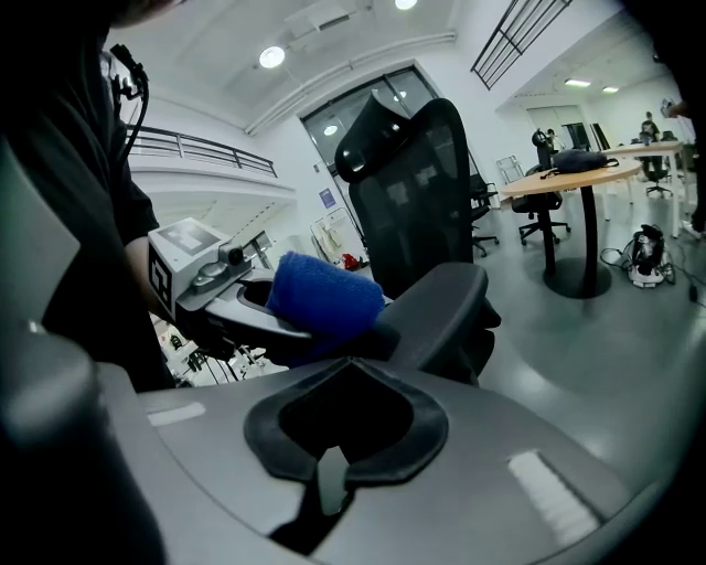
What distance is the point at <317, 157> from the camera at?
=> The point at <317, 157> sits about 3.525 m away.
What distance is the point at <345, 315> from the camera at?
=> The point at <345, 315> sits about 0.124 m away.
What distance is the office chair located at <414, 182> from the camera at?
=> The office chair located at <414, 182> sits about 0.383 m away.
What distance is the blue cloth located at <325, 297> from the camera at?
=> The blue cloth located at <325, 297> sits about 0.119 m away.
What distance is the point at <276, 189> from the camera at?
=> The point at <276, 189> sits about 3.220 m away.
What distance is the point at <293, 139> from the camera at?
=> The point at <293, 139> sits about 3.428 m away.
